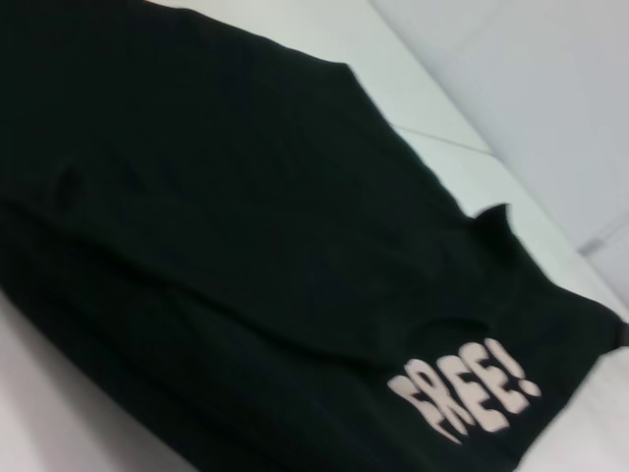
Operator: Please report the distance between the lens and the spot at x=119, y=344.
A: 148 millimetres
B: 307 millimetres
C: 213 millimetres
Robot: C
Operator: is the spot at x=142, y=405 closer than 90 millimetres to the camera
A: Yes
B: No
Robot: B
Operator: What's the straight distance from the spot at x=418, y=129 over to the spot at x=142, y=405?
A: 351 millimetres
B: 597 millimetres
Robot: B
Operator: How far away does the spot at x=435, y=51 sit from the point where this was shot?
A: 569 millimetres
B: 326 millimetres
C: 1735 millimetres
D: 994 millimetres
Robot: D
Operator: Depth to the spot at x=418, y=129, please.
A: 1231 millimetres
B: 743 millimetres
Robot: B
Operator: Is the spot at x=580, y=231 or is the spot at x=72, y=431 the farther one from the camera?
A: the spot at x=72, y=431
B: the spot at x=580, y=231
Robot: B
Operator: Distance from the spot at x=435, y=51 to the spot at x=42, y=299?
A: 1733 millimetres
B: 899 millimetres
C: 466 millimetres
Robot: B
